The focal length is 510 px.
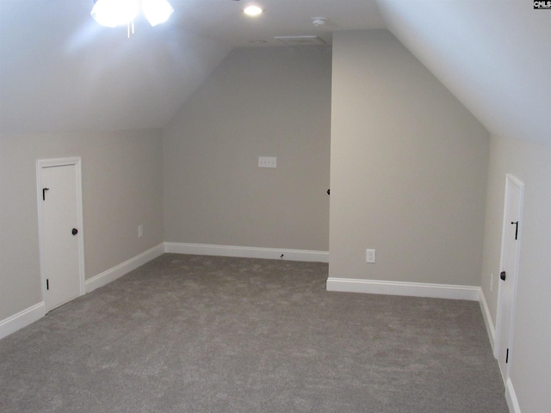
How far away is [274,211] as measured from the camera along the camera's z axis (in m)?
5.99

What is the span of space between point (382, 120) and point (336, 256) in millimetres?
1340

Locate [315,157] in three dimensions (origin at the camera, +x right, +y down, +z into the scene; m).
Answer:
(0.45, -0.56, 5.77)

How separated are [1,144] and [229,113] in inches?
110

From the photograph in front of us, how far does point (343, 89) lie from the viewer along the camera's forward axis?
15.1 feet

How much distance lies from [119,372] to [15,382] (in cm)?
61

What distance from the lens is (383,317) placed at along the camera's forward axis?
13.8 feet

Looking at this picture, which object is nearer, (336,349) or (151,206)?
(336,349)

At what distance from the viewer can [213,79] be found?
5.92 m

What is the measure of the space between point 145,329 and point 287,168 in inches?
105

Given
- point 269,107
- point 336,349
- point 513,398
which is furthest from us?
point 269,107

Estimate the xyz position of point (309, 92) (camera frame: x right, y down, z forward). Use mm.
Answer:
(381, -1277, 5699)

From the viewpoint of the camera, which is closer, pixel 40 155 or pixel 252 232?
pixel 40 155

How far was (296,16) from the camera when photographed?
4.01 metres

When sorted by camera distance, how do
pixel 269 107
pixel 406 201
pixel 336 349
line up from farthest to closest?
pixel 269 107 → pixel 406 201 → pixel 336 349

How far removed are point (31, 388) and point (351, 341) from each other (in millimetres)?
2134

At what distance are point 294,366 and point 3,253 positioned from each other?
225 centimetres

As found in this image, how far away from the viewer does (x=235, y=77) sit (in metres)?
5.87

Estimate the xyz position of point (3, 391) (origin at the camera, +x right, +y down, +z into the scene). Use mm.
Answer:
(-1590, 1086, 2980)

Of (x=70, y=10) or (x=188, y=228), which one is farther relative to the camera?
(x=188, y=228)

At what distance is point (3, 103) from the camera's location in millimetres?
3301

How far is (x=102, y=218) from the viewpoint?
4969 mm

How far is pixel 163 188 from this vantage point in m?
6.22
